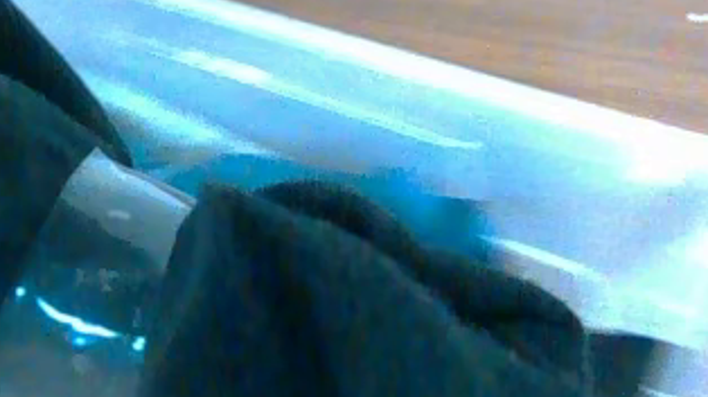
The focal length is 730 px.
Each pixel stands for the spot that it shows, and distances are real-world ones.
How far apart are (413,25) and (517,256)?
0.155 metres

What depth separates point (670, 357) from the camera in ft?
0.832

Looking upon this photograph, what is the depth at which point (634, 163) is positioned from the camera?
28.3 centimetres

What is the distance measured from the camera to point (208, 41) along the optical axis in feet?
1.092

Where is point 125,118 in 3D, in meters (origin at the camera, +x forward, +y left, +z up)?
(0.409, 0.132, 0.047)

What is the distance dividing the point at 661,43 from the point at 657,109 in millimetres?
40

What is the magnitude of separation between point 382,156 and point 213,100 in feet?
0.309

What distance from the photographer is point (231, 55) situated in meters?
0.337

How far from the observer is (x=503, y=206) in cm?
36.5

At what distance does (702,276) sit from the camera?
26.8 cm

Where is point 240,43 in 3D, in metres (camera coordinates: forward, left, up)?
(0.324, 0.051, 0.068)

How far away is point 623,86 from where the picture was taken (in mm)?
437

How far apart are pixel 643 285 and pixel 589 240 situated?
0.040 metres

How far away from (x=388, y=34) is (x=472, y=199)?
0.457 feet

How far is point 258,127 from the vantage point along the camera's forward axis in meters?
0.389

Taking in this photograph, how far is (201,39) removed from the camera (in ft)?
1.102

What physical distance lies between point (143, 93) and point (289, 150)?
0.093m

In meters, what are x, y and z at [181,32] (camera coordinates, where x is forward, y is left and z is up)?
(0.336, 0.080, 0.077)
